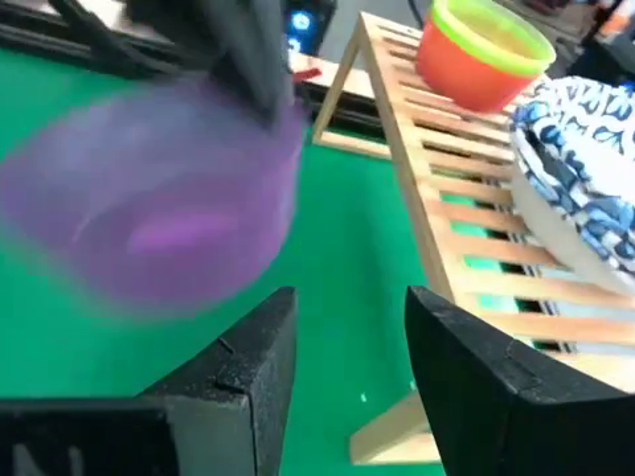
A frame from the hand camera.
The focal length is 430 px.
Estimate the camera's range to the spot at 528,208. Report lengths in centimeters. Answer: That's 27.3 centimeters.
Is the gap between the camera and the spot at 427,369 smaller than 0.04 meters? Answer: no
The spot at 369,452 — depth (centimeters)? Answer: About 29.4 centimeters from the camera.
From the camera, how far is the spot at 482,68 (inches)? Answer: That's 13.6 inches.
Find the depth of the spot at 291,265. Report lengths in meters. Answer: Around 0.406 meters.
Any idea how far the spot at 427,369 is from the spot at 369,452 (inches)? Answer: My estimate is 9.3 inches.
